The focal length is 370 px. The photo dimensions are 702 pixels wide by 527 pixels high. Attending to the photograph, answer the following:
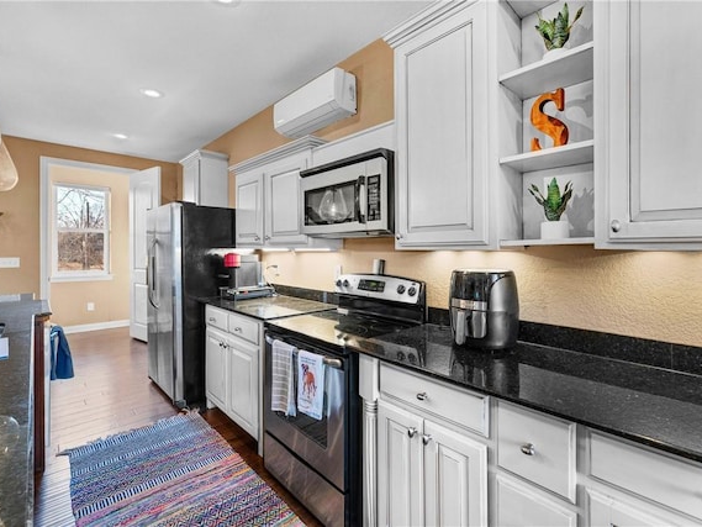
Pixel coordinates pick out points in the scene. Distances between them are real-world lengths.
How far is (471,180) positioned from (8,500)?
1581mm

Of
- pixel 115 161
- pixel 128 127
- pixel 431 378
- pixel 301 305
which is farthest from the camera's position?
pixel 115 161

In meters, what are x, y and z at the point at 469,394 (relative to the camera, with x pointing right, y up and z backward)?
(0.40, -0.44, -1.24)

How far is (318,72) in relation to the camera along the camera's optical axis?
289cm

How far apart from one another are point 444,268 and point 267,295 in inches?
71.5

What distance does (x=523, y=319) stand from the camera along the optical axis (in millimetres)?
1703

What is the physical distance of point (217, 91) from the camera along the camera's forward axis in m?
3.25

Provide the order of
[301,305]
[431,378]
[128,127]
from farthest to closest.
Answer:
1. [128,127]
2. [301,305]
3. [431,378]

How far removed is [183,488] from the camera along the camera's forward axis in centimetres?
219

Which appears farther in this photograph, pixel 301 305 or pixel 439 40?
pixel 301 305

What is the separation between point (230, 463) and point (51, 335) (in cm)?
151

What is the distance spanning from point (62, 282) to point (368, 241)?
5.66m

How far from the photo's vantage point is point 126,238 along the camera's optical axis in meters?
6.56

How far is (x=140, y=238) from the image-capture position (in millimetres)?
5433

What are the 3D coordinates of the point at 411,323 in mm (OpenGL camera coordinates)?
(341, -338, -2081)

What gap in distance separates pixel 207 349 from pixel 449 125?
8.39ft

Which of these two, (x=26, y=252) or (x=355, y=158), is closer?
(x=355, y=158)

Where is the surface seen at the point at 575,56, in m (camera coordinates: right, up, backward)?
(0.81, 0.75, -1.32)

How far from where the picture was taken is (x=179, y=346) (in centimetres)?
316

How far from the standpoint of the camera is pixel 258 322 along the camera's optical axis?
2376 millimetres

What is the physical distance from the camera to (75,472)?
2357mm

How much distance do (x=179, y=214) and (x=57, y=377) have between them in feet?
4.70

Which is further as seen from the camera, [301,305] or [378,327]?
[301,305]
